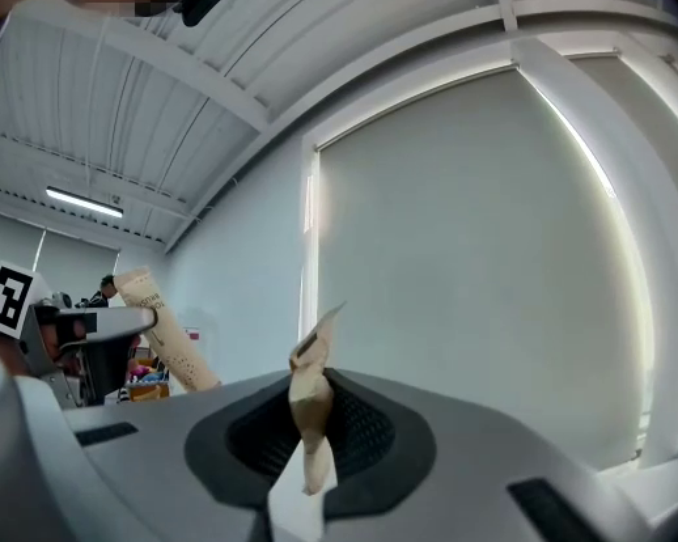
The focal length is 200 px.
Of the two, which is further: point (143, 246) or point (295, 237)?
point (143, 246)

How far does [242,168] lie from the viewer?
189.1 cm

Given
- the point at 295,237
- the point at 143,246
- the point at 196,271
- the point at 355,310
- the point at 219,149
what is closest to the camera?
the point at 355,310

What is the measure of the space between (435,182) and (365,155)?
0.523 meters

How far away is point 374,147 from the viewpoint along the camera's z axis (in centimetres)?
117.4

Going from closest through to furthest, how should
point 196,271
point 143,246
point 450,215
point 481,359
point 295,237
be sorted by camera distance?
point 481,359, point 450,215, point 295,237, point 196,271, point 143,246

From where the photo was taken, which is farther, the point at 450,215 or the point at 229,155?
the point at 229,155

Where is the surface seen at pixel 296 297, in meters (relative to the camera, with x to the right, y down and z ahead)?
(-0.225, 0.145, 1.031)

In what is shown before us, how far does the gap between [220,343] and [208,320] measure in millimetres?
306

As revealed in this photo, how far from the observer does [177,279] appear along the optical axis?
2.553 metres

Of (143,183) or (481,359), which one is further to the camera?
(143,183)

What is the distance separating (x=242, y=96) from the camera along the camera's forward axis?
1145 millimetres

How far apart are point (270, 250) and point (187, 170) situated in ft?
5.906

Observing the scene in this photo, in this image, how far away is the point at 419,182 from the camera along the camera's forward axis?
0.966 meters

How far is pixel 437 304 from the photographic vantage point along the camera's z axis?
0.809 meters

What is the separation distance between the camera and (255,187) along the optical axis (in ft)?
5.310

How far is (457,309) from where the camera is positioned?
2.498ft

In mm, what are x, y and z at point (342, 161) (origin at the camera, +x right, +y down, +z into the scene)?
(37, -779, 1304)

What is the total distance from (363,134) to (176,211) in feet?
8.899

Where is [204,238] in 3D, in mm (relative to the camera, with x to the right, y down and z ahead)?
(-1695, -407, 2150)

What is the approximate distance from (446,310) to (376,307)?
32.0cm

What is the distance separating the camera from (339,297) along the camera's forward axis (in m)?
1.073

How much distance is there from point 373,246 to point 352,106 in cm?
104.2
